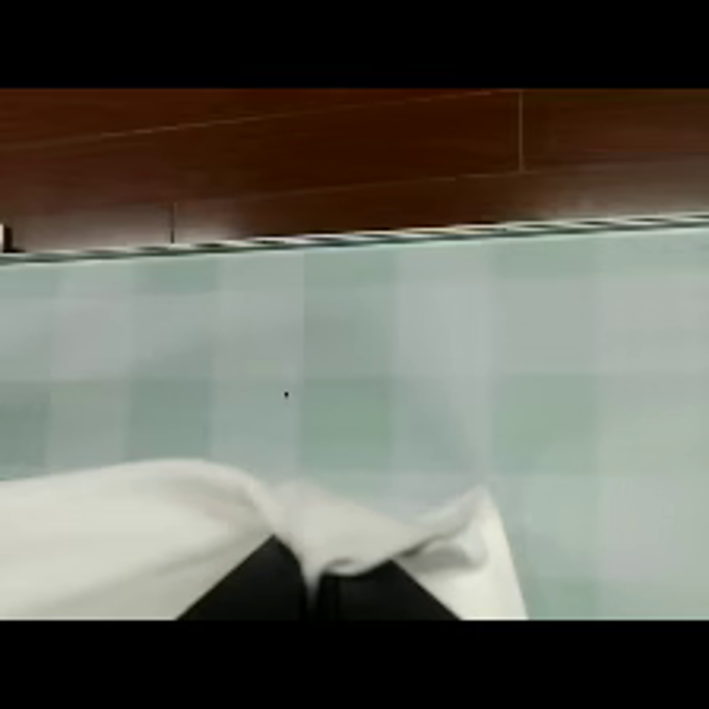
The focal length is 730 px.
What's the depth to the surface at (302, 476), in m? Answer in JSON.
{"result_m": 0.302}
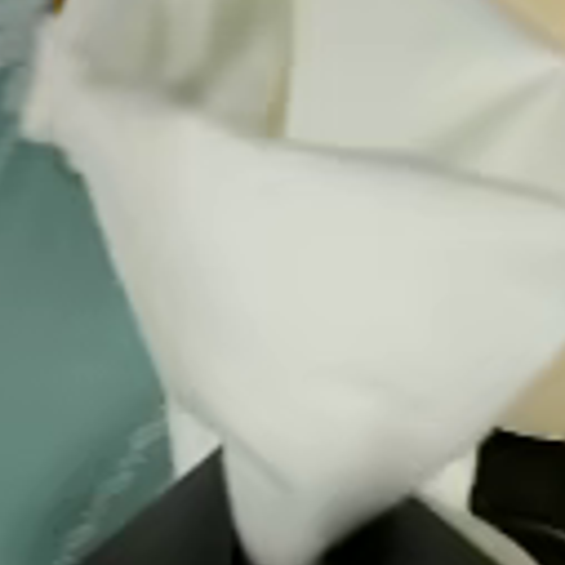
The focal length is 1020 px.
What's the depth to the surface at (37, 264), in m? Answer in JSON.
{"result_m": 0.438}
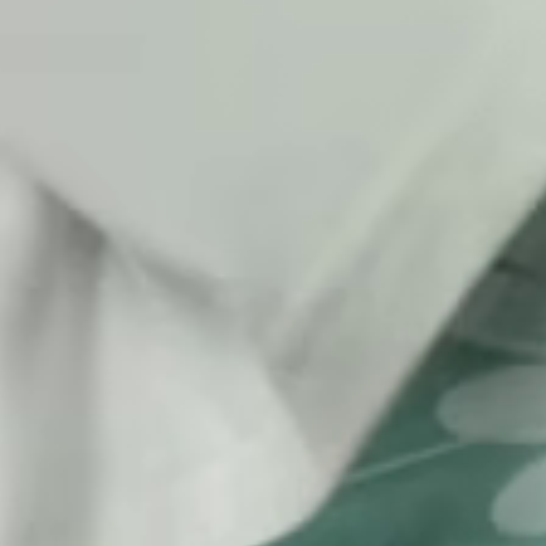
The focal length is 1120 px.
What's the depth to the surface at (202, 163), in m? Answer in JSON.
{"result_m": 0.213}
